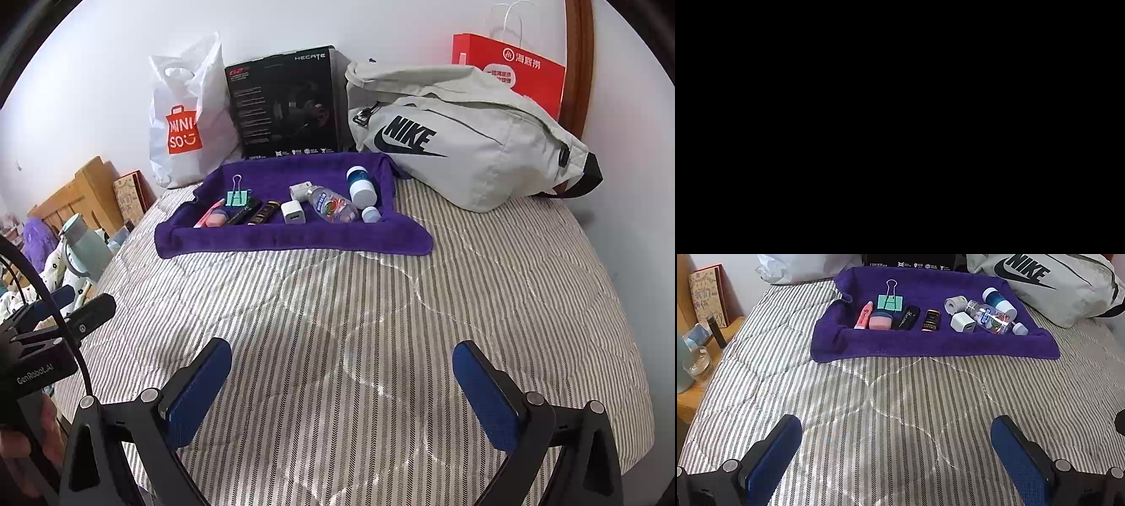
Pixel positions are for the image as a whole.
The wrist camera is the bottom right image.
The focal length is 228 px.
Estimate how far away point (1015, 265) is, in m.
0.410
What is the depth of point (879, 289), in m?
0.435
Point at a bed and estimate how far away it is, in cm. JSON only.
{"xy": [900, 409], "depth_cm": 25.6}
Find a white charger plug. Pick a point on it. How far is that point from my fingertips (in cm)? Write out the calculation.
Where the fingertips would meet: pixel (896, 410), depth ≈ 13.1 cm
White charger plug: pixel (963, 322), depth ≈ 33.5 cm
Forward = object depth - fingertip depth = 33.5 - 13.1 = 20.4 cm
Right of the fingertips ≈ 10.2 cm
Down from the fingertips ≈ -7.9 cm
Distance = sqrt(forward^2 + right^2 + down^2) = sqrt(20.4^2 + 10.2^2 + (-7.9)^2) = 24.1 cm
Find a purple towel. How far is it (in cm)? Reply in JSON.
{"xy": [933, 342], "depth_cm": 30.4}
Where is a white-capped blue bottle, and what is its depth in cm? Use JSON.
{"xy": [999, 302], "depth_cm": 37.9}
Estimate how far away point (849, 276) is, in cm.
40.8
